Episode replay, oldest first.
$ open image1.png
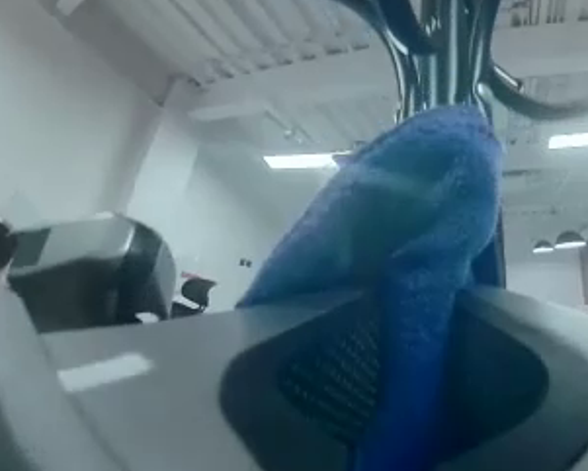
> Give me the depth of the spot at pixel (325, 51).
It's roughly 2.19 m from the lens.
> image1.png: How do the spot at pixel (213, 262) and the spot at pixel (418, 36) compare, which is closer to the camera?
Pretty sure it's the spot at pixel (418, 36).
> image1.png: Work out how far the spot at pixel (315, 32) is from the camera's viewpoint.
Somewhere near 1.99 m.
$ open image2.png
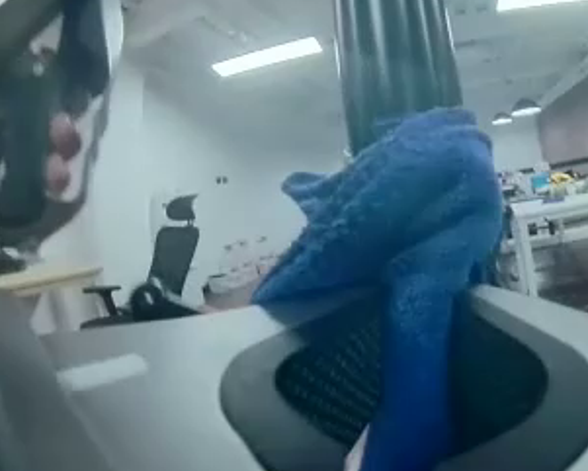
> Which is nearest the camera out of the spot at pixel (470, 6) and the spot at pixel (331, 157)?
The spot at pixel (470, 6).
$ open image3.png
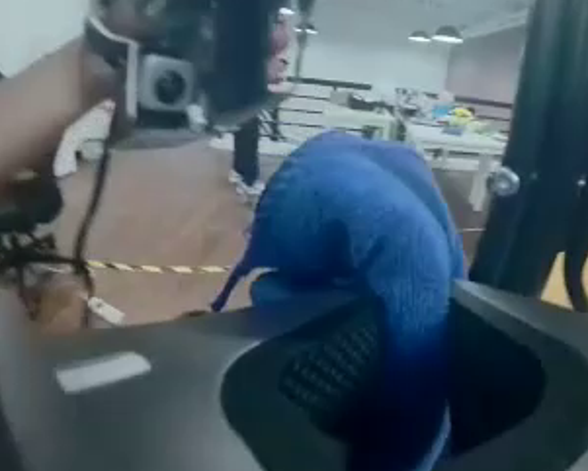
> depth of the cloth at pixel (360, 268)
About 0.09 m from the camera.
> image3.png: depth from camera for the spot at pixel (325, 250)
Approximately 0.09 m.
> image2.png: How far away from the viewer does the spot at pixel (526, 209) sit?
Depth: 1.53 m.
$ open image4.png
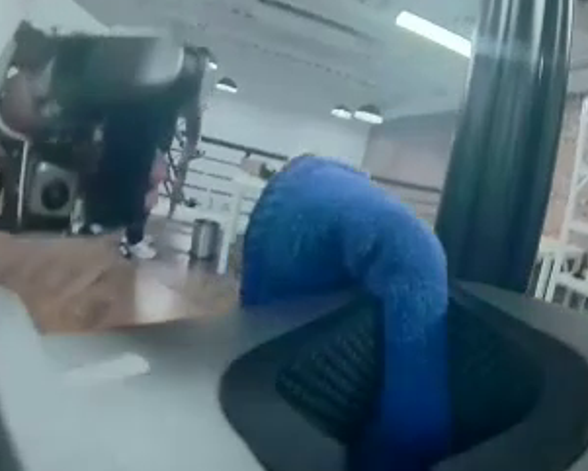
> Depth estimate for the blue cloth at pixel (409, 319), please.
About 0.09 m from the camera.
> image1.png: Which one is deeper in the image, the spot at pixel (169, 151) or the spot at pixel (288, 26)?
The more distant is the spot at pixel (169, 151).
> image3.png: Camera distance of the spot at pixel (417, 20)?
3.44 m.
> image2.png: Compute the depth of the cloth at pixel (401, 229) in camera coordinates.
About 0.08 m.
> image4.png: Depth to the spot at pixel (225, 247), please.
That's 2.73 m.
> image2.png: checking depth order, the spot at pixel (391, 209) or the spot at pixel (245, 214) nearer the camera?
I'd say the spot at pixel (391, 209).
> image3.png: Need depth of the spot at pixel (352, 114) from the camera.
Close to 2.39 m.
